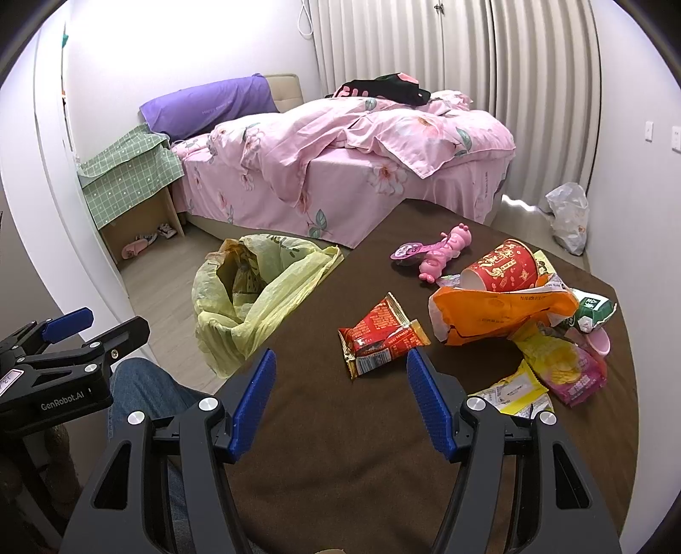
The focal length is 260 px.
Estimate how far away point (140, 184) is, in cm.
122.4
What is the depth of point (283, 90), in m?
1.99
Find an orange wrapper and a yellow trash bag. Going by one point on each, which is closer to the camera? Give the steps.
Orange wrapper: pixel (386, 333), depth ≈ 25.7 cm
Yellow trash bag: pixel (249, 283), depth ≈ 46.8 cm
Depths: 25.7 < 46.8
Closer: orange wrapper
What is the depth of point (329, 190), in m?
0.70
